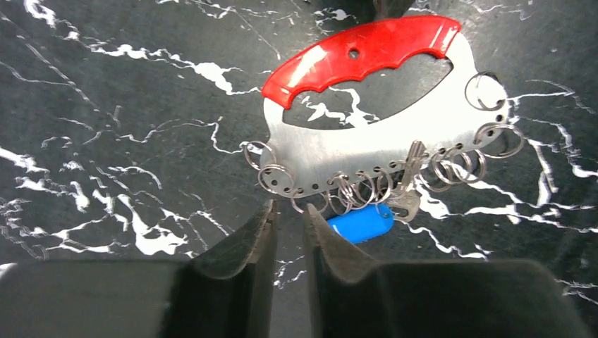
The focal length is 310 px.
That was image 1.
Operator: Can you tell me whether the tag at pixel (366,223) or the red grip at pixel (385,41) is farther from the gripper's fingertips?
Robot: red grip
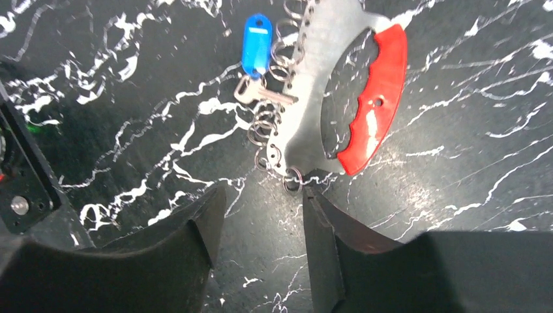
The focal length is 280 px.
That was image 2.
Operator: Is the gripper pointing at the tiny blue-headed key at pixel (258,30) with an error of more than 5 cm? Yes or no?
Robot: no
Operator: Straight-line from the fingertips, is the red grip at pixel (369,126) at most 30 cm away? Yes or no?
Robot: yes
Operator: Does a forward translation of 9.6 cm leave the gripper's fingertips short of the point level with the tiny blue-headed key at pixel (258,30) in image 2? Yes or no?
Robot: yes
